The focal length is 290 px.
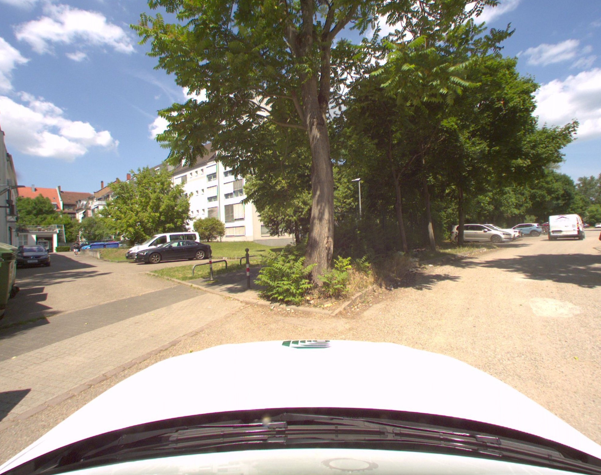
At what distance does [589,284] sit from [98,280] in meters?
14.3

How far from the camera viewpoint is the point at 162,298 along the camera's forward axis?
6923 mm

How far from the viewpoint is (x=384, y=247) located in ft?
35.7

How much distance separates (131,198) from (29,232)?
53292 mm

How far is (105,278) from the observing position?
36.1 ft

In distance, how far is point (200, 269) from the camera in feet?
38.3

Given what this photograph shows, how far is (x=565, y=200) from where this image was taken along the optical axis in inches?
2312

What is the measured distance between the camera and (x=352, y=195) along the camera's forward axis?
2112cm

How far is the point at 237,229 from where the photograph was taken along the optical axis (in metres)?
39.6

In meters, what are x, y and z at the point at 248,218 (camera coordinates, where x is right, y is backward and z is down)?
(-6.71, -38.06, -2.46)

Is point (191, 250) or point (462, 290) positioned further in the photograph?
point (191, 250)

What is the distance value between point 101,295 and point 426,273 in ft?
30.0

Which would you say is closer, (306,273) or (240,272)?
(306,273)

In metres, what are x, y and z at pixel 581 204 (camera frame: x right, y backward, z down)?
(63.52, -66.02, -7.30)

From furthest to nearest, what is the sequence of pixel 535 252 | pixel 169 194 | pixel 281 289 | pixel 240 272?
pixel 169 194 > pixel 535 252 > pixel 240 272 > pixel 281 289

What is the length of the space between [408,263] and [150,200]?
24.8 m

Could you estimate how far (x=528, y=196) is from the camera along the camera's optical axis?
141ft

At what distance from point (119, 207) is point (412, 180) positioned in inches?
1031

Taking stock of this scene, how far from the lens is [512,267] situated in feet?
30.9

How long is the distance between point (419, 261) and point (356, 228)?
337cm

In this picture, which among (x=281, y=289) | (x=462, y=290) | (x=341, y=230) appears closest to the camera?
(x=281, y=289)

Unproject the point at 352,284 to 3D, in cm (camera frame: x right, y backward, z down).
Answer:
(107, -613, 96)

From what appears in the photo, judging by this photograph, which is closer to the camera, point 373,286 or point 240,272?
point 373,286
